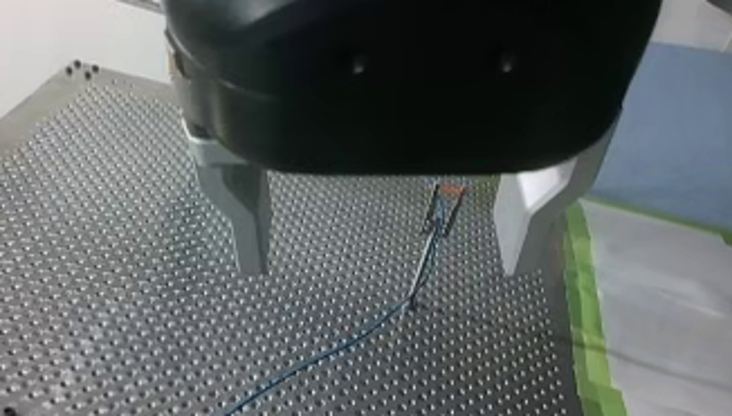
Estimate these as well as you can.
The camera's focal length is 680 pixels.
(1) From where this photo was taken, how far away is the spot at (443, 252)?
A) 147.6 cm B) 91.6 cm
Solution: B
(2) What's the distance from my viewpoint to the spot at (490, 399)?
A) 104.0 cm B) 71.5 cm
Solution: B
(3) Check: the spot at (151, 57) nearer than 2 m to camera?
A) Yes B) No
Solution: A
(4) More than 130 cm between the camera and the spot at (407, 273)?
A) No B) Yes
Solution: A
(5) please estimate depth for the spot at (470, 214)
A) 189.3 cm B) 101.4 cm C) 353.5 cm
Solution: B
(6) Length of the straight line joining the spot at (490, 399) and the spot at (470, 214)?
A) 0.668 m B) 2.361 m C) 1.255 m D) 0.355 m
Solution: D
